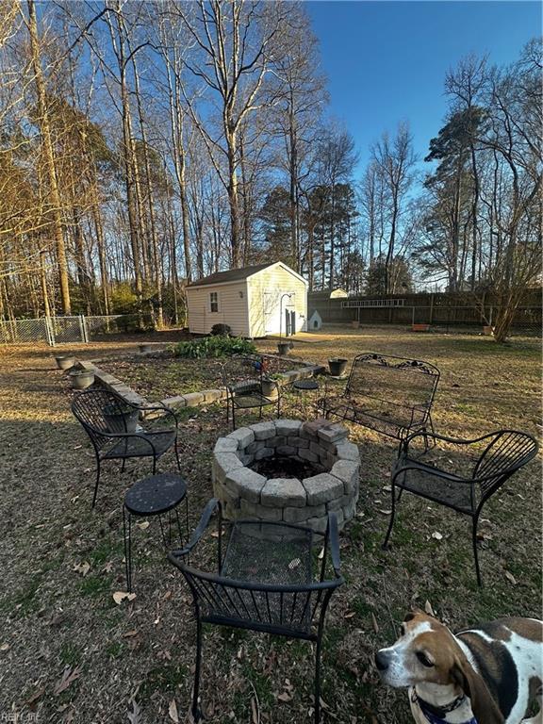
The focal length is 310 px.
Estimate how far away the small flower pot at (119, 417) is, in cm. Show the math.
Opposite edges: (104, 417), (139, 417)
Real size: about 37.9 cm
Size in pixels = 139 - 104 = 35 px
Depth = focal length * real size / size in pixels = 310 * 37.9 / 35 = 335.7 cm
